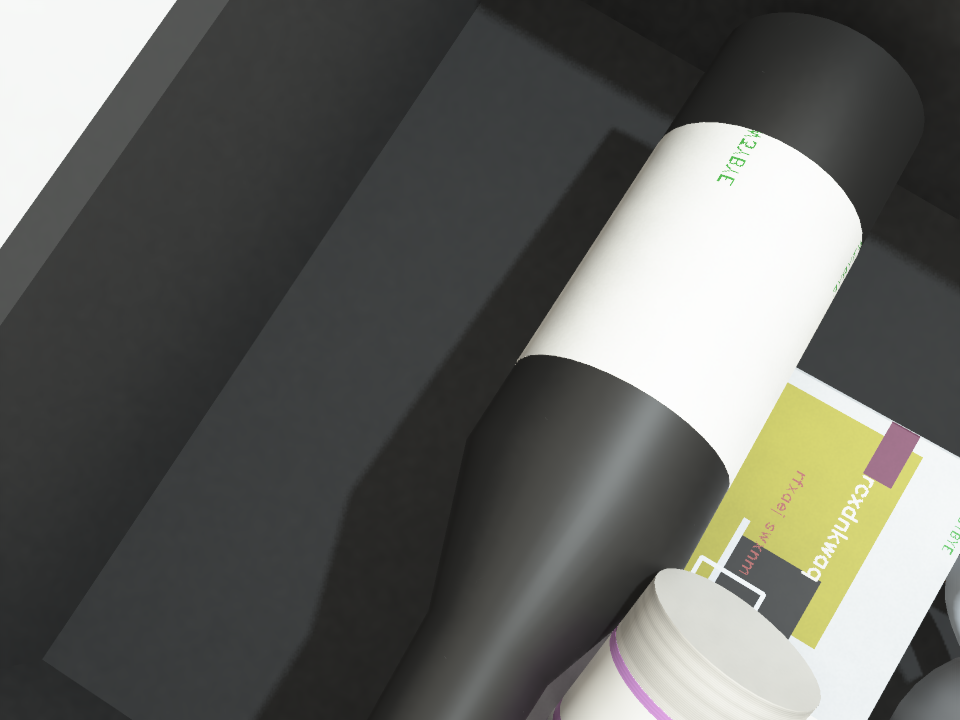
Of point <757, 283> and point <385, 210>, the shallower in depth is point <757, 283>.
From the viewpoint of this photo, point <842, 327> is 40.3 centimeters away.
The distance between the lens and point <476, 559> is 26.8 centimeters.
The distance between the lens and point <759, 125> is 29.9 centimeters.
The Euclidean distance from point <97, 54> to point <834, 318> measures 26.8 centimeters.
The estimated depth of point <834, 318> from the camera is 40.4 centimeters.
